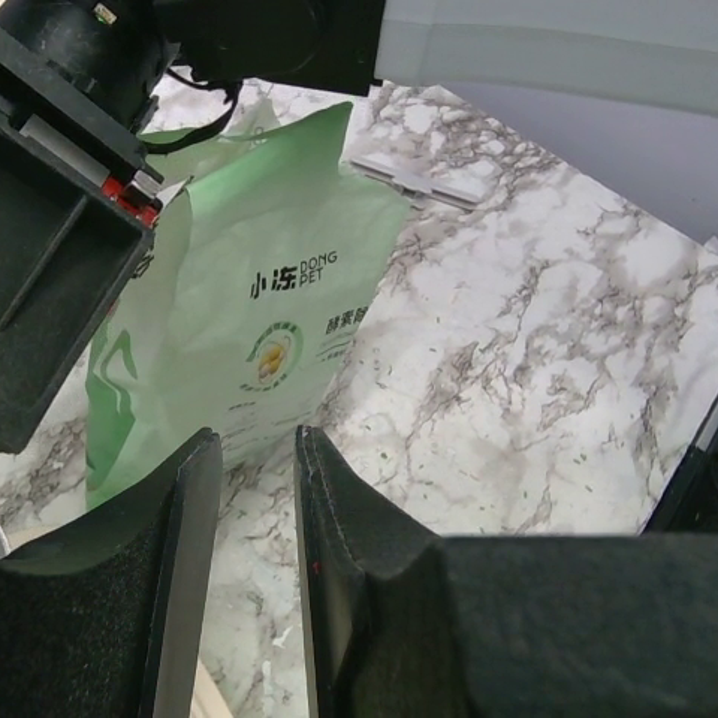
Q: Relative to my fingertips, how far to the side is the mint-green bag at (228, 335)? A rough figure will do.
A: 2 cm to the left
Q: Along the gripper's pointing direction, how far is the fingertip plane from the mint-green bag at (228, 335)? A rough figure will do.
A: 12 cm
